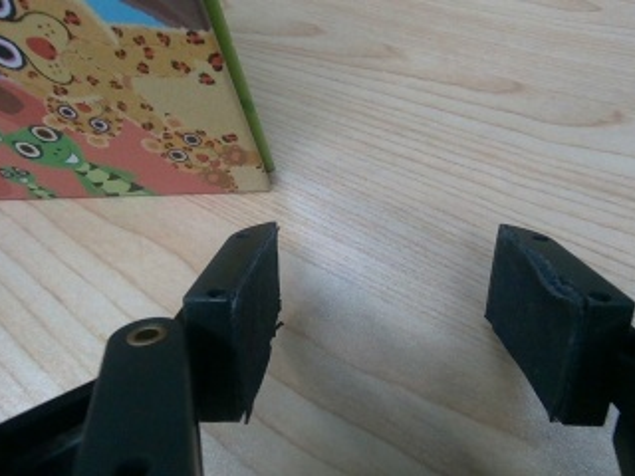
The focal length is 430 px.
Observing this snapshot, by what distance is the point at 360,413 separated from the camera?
99 millimetres

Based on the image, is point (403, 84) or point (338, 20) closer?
point (403, 84)

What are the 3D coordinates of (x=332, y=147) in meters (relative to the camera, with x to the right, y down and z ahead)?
(0.005, -0.030, 0.143)

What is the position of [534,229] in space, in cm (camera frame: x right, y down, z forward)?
(6.1, -0.3, 11.7)

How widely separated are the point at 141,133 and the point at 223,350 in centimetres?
7.5

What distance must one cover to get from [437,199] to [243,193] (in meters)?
0.060

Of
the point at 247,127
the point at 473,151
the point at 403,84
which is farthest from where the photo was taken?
the point at 403,84

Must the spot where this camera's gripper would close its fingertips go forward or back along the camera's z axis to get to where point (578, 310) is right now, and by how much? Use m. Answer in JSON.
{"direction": "back", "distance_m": 0.049}

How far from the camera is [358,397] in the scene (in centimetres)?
10.1

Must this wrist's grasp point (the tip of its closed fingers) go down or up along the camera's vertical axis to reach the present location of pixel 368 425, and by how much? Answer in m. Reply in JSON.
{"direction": "down", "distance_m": 0.034}

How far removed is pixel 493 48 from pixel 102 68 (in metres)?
0.134

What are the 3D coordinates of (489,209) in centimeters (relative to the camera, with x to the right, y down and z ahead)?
(5.0, -0.8, 12.3)

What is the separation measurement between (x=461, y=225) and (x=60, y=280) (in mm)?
118

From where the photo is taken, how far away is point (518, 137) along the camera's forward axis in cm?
13.5

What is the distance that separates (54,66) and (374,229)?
8.8 centimetres

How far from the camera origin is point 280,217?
13.1 cm

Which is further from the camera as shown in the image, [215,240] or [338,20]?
[338,20]

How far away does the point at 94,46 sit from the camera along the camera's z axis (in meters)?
0.097

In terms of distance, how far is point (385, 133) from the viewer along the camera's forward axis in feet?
0.470

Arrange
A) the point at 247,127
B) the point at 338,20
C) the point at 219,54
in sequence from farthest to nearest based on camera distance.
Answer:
the point at 338,20, the point at 247,127, the point at 219,54

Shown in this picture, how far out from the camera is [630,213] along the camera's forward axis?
4.56 inches

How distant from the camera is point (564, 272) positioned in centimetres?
7.0

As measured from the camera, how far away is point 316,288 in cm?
11.7

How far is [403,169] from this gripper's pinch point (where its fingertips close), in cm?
4.0

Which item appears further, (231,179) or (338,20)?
(338,20)

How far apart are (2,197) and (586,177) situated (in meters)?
0.187

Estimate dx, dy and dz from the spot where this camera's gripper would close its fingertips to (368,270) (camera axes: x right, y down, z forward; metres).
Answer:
(-0.001, 0.000, 0.006)
